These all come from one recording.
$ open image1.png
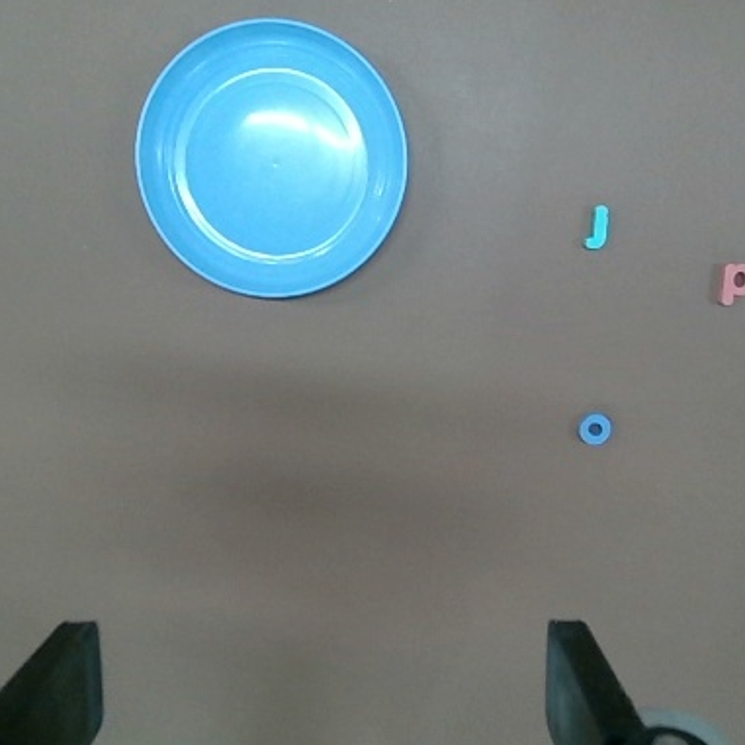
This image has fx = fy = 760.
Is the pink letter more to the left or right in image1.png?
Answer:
right
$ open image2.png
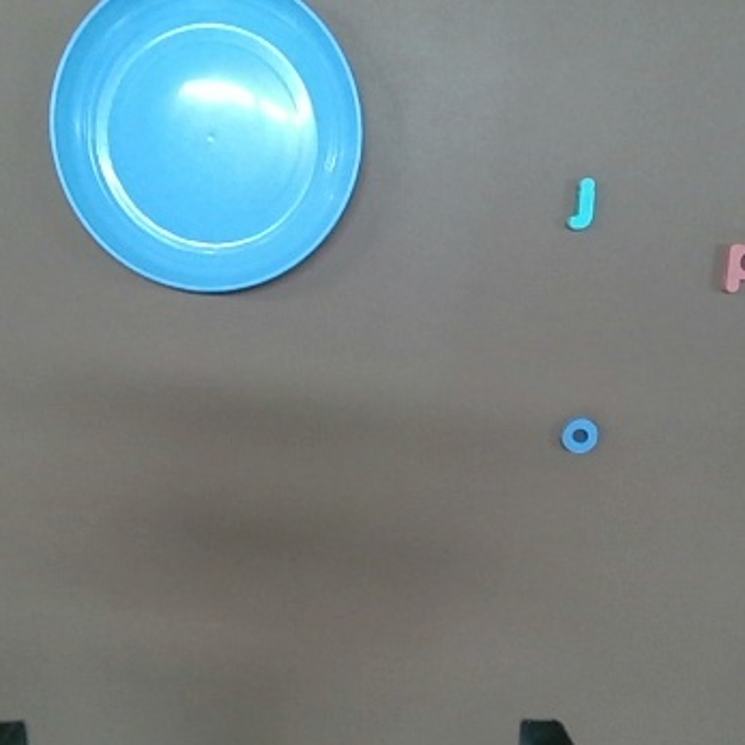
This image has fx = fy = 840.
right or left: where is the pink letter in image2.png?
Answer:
right
